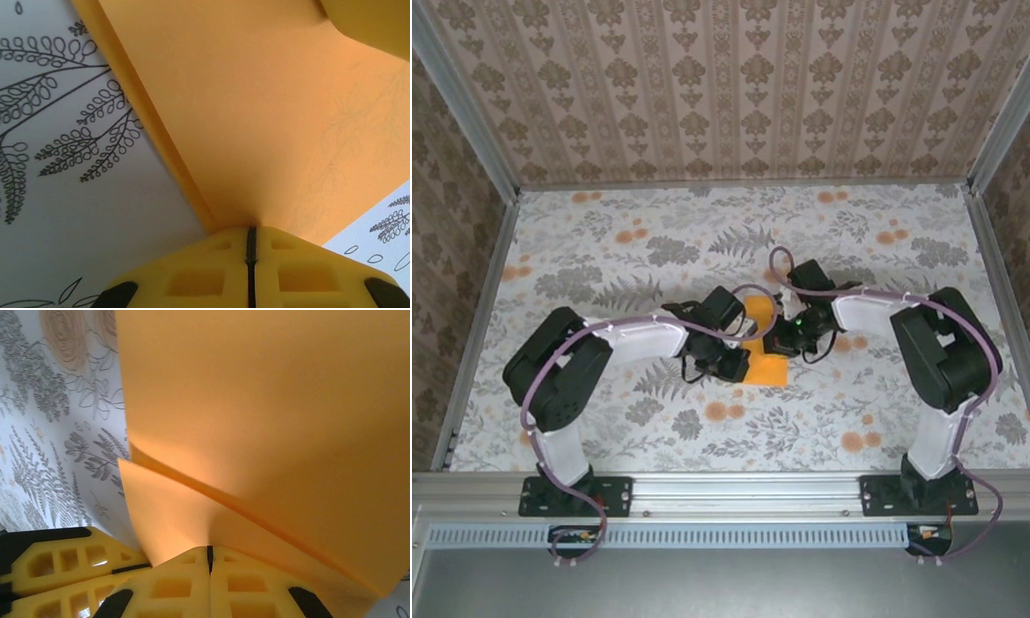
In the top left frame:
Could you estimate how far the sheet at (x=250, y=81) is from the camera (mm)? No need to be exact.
about 82 mm
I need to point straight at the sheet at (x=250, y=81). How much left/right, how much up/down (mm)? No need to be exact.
left 0 mm / up 43 mm
